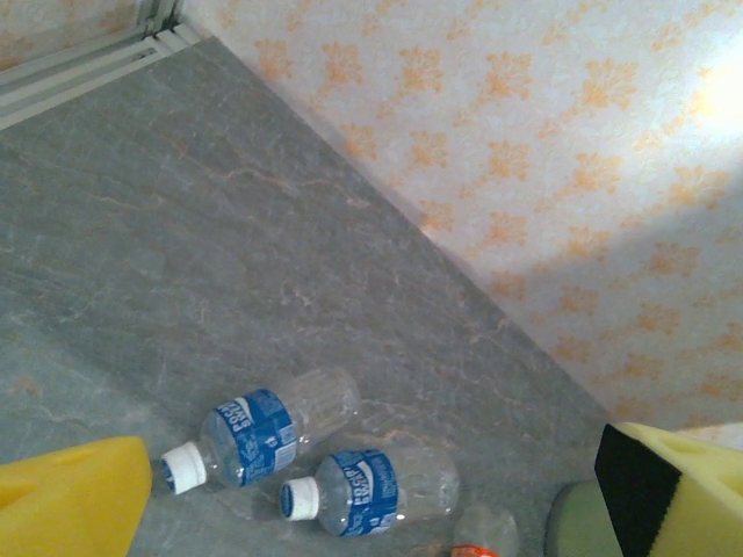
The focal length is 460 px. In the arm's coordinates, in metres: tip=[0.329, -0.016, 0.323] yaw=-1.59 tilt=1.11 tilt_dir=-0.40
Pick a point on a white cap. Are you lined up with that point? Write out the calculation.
White cap: pixel (184, 469)
Going straight down, the gripper lands at: (109, 516)
Gap right in the picture ≈ 0.032 m
Gap up in the picture ≈ 0.029 m
Picture right, in the arm's axes = (cos(yaw), sin(yaw)) = (cos(-1.59), sin(-1.59)) = (-0.019, -1.000)
Picture up, in the arm's axes = (-sin(yaw), cos(yaw)) = (1.000, -0.019)
Move = gap right × picture right + gap up × picture up = 0.032 × (-0.019, -1.000) + 0.029 × (1.000, -0.019) = (0.028, -0.033) m
Target = tip + move = (0.329, -0.016) + (0.028, -0.033) = (0.357, -0.049) m
Distance to move = √(0.028² + (-0.033)²) = 0.043 m
Lined up (within 0.02 m)? 0.043 ≥ 0.02, so no
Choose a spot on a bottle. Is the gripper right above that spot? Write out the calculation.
Bottle: pixel (253, 434)
Going straight down, the gripper lands at: (109, 516)
Gap right in the picture ≈ 0.072 m
Gap up in the picture ≈ 0.053 m
Picture right, in the arm's axes = (cos(yaw), sin(yaw)) = (cos(-1.59), sin(-1.59)) = (-0.019, -1.000)
Picture up, in the arm's axes = (-sin(yaw), cos(yaw)) = (1.000, -0.019)
Move = gap right × picture right + gap up × picture up = 0.072 × (-0.019, -1.000) + 0.053 × (1.000, -0.019) = (0.052, -0.073) m
Target = tip + move = (0.329, -0.016) + (0.052, -0.073) = (0.381, -0.089) m
Distance to move = √(0.052² + (-0.073)²) = 0.090 m
Lined up (within 0.02 m)? 0.090 ≥ 0.02, so no
